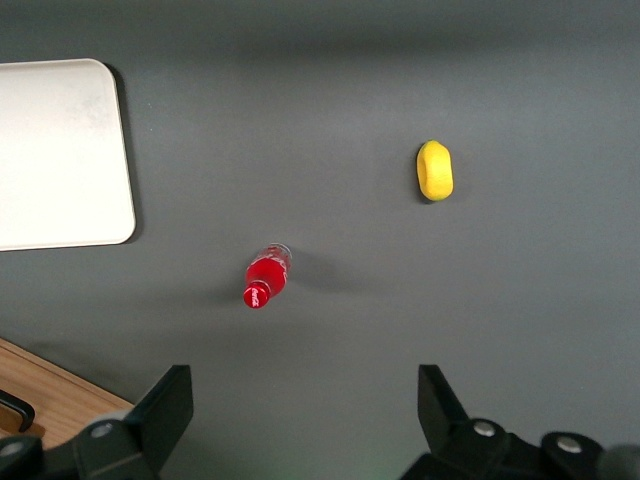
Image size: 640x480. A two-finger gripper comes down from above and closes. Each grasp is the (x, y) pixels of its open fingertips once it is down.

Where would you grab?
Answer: [[411, 180], [453, 164]]

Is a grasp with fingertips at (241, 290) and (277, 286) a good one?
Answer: Yes

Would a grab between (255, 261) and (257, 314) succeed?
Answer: Yes

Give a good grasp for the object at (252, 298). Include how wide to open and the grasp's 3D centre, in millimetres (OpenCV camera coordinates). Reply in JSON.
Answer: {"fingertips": [[241, 279], [279, 298]], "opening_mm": 49, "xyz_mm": [-75, 57, 450]}

